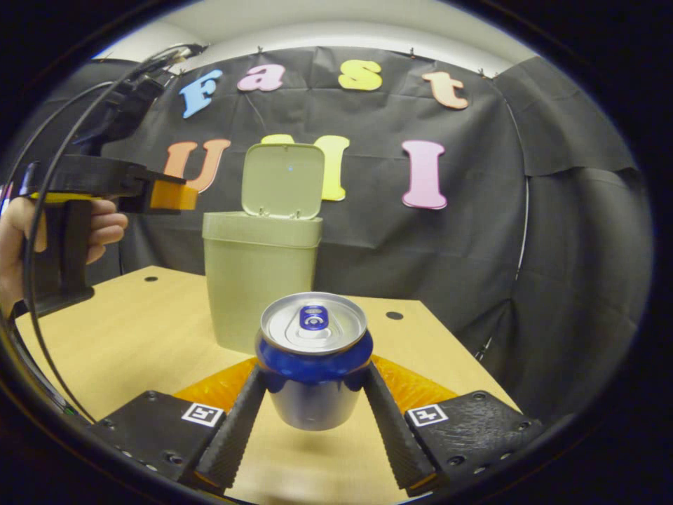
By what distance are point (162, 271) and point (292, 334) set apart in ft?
3.164

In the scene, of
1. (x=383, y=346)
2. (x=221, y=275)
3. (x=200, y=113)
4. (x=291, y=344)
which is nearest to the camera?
(x=291, y=344)

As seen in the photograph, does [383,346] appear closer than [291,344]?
No

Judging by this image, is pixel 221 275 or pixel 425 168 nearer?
pixel 221 275

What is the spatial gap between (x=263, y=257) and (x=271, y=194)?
0.229 metres

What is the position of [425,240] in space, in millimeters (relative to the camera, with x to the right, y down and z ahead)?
(323, -49, 769)

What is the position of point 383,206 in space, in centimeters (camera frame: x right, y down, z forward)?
(16.7, -18.4, 77.0)

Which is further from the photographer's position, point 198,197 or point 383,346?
point 198,197

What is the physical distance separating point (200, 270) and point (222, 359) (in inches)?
22.99

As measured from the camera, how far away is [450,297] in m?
0.783

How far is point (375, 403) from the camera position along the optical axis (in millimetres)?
90

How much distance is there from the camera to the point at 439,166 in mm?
704

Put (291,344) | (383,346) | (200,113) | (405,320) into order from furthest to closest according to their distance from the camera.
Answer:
(200,113) → (405,320) → (383,346) → (291,344)

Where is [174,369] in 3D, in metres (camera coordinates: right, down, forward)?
(-0.286, 0.237, 0.268)

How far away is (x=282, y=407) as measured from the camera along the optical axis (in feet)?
0.349

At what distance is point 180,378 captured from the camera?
0.252m

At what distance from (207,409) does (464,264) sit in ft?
2.887

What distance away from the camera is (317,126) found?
0.758m

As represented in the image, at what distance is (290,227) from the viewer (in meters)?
0.322

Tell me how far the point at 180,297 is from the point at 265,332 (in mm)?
644

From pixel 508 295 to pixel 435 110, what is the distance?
918 mm

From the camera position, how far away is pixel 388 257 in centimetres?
79.7

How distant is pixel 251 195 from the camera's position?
48.2 cm
